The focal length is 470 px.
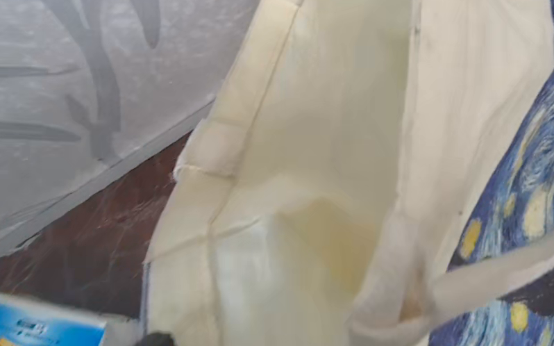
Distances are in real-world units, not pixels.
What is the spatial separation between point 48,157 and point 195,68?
0.591 feet

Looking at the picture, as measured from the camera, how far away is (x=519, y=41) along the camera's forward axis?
0.173 metres

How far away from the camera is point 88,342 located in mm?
467

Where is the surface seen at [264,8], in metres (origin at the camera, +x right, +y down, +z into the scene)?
(-0.009, -0.128, 0.393)

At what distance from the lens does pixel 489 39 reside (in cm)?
16.3

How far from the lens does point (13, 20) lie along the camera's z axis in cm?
46.7

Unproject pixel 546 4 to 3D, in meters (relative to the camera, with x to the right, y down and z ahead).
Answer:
(0.124, -0.072, 0.187)

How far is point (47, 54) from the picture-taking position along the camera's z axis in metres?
0.505

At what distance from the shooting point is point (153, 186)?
0.582m

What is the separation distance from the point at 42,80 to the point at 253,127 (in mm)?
264

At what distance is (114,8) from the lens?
0.485 meters

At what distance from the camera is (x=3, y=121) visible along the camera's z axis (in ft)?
1.807

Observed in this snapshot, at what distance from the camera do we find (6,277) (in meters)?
0.633

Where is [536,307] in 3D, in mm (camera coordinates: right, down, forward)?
(138, 68, 237)

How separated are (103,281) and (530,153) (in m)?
0.476
